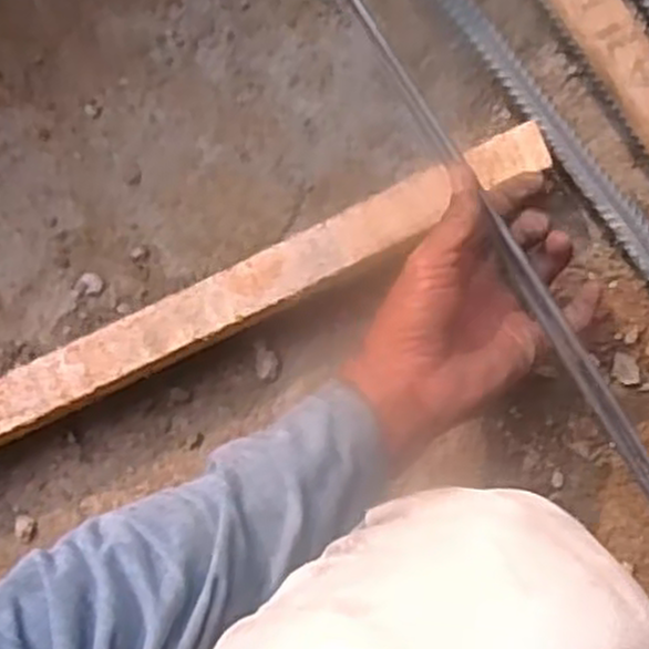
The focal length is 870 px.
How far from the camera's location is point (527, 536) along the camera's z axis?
30.2 centimetres

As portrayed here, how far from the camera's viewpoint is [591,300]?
19.55 inches

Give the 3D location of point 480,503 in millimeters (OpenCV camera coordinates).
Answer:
(62, 71, 333)

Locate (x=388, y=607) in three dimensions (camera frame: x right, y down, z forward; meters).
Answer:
(0.023, 0.100, 0.300)

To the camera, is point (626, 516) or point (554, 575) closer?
point (554, 575)

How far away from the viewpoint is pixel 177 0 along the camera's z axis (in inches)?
24.48

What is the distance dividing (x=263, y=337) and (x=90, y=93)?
0.685 ft

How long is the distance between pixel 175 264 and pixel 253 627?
34.6cm

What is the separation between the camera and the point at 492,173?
1.750ft

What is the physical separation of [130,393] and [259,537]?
0.850 feet

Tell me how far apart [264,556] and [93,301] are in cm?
30.2

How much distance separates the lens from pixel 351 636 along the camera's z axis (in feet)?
0.977

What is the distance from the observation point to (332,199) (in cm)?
62.2

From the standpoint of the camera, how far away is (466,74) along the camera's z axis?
0.594 meters

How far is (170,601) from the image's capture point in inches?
14.14

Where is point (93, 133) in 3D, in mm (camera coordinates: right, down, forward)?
(-159, -132, 639)

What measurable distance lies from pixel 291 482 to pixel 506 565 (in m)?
0.143

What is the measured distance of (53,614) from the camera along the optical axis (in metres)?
0.340

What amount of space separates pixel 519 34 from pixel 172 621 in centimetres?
43.0
